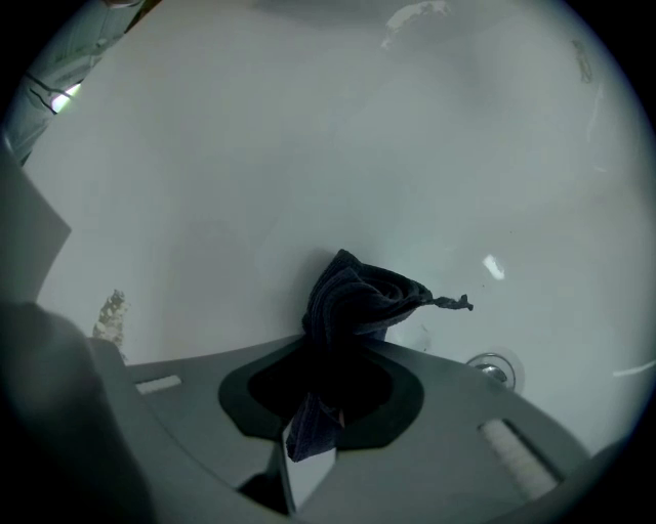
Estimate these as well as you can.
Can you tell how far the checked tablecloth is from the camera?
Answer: No checked tablecloth in view, so I can't say.
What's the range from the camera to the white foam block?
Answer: I can't find the white foam block in this picture.
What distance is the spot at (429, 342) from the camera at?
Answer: The distance between the lens and the spot at (429, 342) is 119mm.
